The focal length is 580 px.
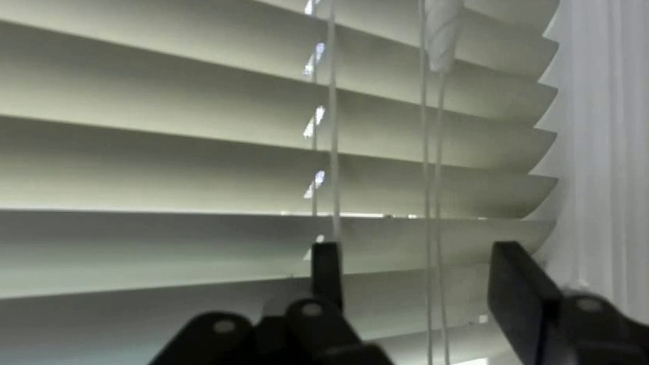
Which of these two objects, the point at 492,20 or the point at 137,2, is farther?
the point at 492,20

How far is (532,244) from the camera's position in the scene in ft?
0.775

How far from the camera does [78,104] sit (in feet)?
0.437

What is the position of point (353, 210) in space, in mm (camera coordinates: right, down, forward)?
(9, 9, 175)

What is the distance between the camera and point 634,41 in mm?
241

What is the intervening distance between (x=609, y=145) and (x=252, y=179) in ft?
0.514

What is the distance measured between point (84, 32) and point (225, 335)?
78 mm

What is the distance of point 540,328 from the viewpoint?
135 mm

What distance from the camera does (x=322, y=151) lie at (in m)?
0.170

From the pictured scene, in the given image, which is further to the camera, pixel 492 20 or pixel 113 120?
pixel 492 20

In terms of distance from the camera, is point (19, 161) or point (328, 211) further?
point (328, 211)

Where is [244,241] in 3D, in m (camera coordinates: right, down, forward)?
(-0.021, 0.016, 0.154)

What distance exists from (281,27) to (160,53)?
0.134 feet

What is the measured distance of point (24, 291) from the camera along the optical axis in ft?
0.399

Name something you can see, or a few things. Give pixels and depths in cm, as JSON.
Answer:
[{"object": "slatted blind", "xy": [44, 166], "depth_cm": 12.7}]

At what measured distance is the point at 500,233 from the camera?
21.7 cm

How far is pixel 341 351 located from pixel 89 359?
0.216ft

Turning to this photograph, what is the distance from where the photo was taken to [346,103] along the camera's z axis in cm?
18.1
